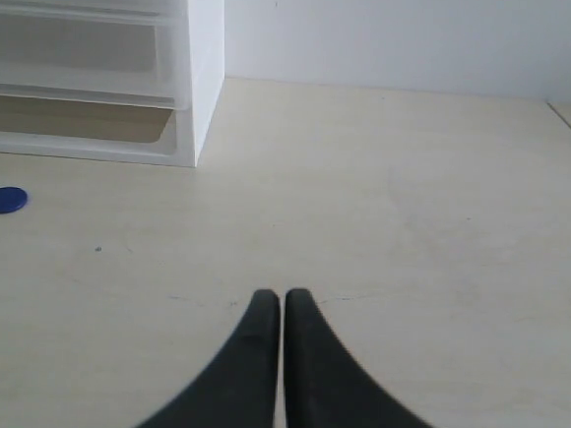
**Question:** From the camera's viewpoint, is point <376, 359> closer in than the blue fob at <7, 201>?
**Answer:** Yep.

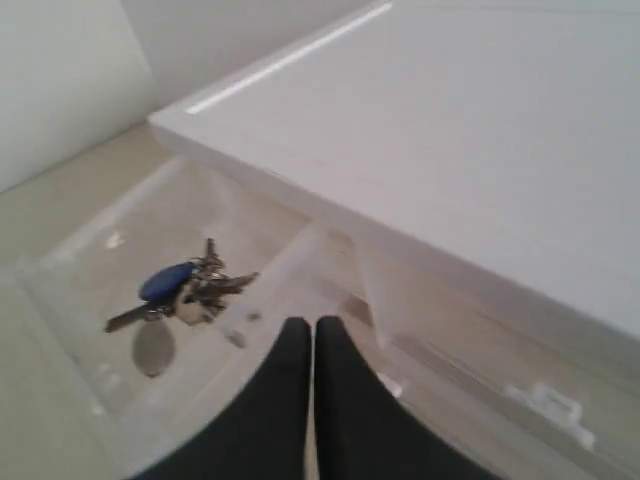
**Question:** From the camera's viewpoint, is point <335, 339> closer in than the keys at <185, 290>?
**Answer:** Yep.

